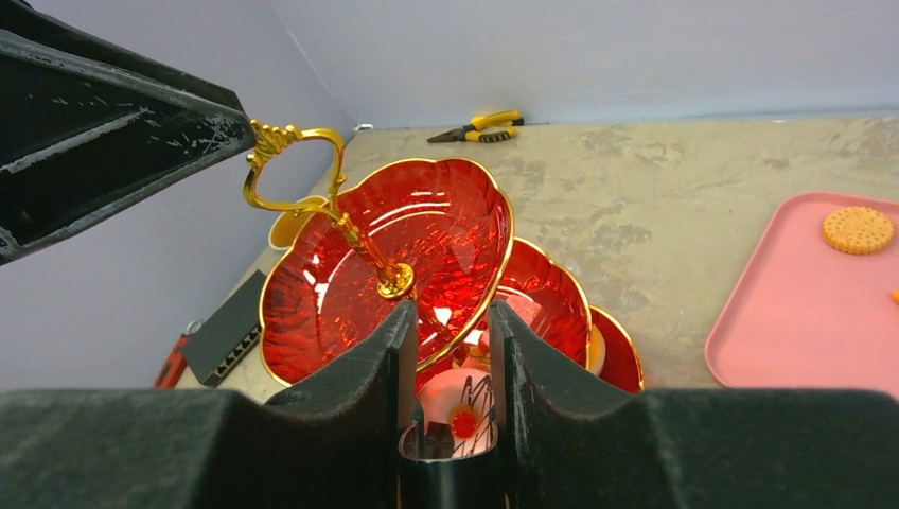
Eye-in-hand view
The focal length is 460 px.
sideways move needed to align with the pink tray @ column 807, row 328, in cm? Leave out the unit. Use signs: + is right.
+28.4
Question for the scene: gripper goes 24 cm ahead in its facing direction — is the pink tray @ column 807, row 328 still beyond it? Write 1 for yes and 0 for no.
0
